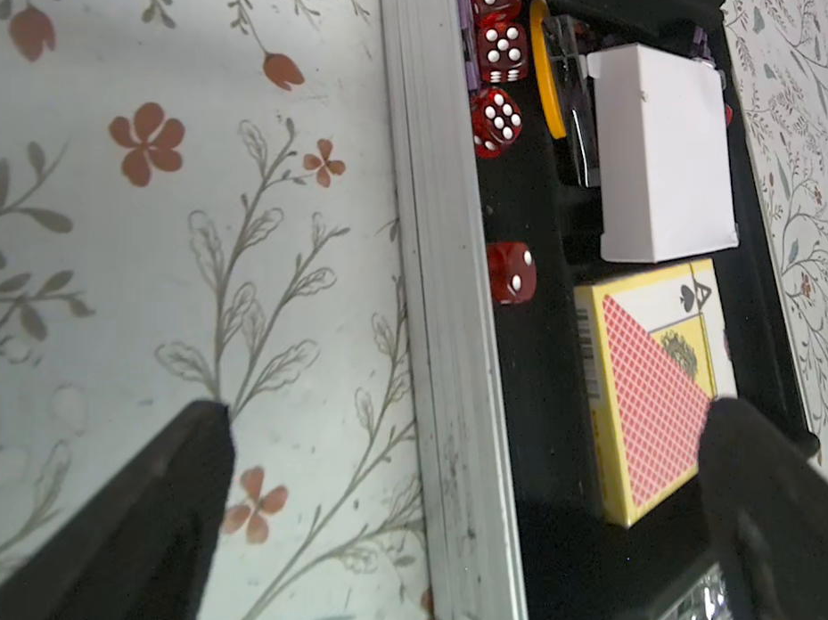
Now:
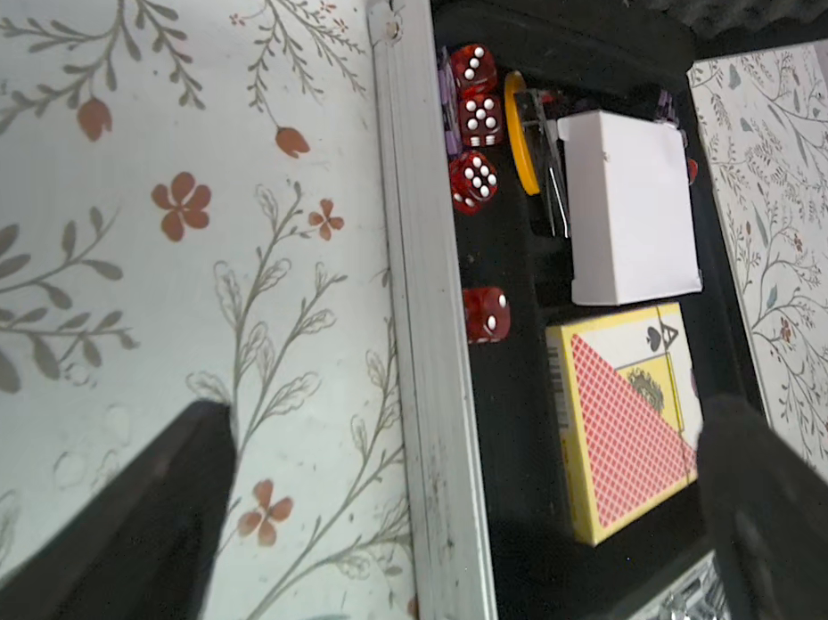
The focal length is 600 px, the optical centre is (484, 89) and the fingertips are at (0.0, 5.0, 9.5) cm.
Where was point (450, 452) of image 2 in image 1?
[472, 431]
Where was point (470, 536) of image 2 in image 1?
[496, 528]
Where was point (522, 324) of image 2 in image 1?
[549, 284]
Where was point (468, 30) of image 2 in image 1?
out of view
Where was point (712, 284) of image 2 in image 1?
[745, 239]
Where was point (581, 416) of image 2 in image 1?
[613, 385]
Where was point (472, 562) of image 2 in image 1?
[498, 558]
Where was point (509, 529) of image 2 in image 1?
[535, 512]
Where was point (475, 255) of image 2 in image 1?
[496, 205]
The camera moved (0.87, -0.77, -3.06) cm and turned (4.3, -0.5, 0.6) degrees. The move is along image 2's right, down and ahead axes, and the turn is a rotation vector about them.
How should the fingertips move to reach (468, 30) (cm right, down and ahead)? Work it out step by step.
In image 1: out of view, so can't triangulate
Estimated depth ≈ 23.1 cm
Right of the camera ≈ -0.6 cm
Down from the camera ≈ -2.1 cm
Offset = (right, down, depth) − fingertips = (-0.6, -2.1, 23.1) − (0.0, 5.0, 9.5) = (-0.6, -7.1, 13.6) cm
Between the fingers? no
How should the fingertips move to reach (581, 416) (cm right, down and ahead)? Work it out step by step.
In image 1: (613, 385)
Lens distortion: small
Corrected for the turn = (613, 385) rotated by (-4.3, 0.5, -0.6) degrees = (627, 442)
Shift in x = 627 − 581 = 46 px
Pixels from centre = 627 − 484 = 143 px
Depth = (focal length × move right − pixels from centre × move ahead) / shift = (600 × 0.87 − 143 × (-3.06)) / 46 = (522 − (-437.58)) / 46 = 959.58 / 46 = 20.9 cm
Right of the camera ≈ 3.4 cm
Down from the camera ≈ 10.7 cm
Offset = (right, down, depth) − fingertips = (3.4, 10.7, 20.9) − (0.0, 5.0, 9.5) = (3.4, 5.7, 11.4) cm
Between the fingers? no
